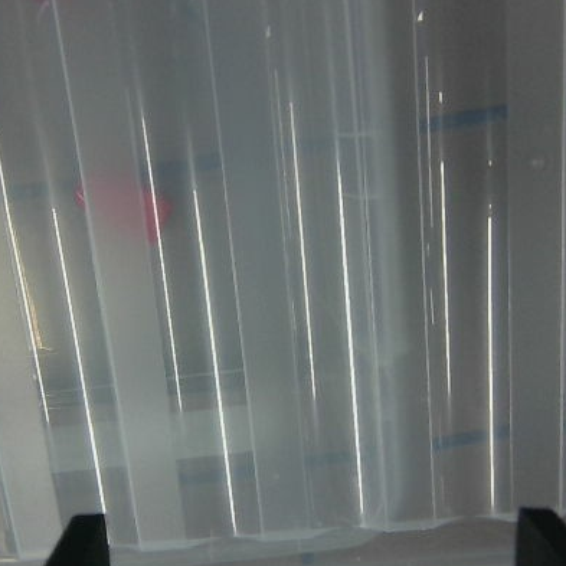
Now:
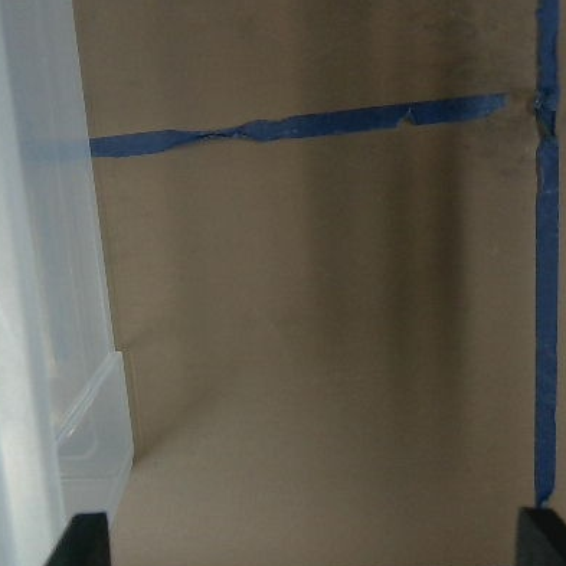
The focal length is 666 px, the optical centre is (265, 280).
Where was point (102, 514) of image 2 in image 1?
on the gripper
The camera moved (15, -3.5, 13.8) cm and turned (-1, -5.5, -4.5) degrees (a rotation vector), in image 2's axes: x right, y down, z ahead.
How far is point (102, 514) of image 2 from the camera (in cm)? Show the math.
Same point in image 1: it moves with the camera, so can't triangulate
Depth ~ 14.4 cm
